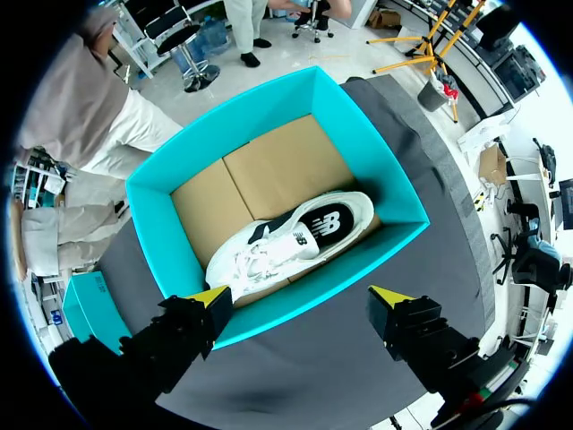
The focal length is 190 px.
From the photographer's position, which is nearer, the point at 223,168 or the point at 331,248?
the point at 331,248

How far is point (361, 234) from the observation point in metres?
0.344

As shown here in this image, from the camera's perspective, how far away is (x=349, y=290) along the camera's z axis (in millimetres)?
344

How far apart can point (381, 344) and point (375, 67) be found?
2041 millimetres

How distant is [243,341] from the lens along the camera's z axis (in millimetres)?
329

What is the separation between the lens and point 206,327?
0.066 m

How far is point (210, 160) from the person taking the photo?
332 mm

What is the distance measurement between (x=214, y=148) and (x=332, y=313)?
1.281 ft

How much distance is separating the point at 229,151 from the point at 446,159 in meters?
0.538

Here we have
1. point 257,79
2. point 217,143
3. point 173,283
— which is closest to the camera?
point 173,283

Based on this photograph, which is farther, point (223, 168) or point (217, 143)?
point (223, 168)

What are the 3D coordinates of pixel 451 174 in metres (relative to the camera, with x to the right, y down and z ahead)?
(0.405, -0.124, 0.374)

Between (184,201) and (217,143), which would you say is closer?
(217,143)

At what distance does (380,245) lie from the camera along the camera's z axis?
0.257 meters

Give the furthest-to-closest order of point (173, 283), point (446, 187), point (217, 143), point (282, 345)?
point (446, 187)
point (282, 345)
point (217, 143)
point (173, 283)

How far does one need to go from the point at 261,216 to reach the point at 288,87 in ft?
0.766

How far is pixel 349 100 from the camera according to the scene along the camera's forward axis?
225mm

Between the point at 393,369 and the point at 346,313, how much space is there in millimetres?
253

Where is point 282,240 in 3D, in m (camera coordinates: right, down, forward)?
(-0.025, 0.028, 0.257)

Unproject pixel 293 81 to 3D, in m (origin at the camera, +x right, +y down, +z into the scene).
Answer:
(-0.012, -0.220, 0.238)

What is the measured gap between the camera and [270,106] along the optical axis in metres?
0.277

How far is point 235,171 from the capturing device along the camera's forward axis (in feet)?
1.132

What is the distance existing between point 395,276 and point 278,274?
0.827 feet
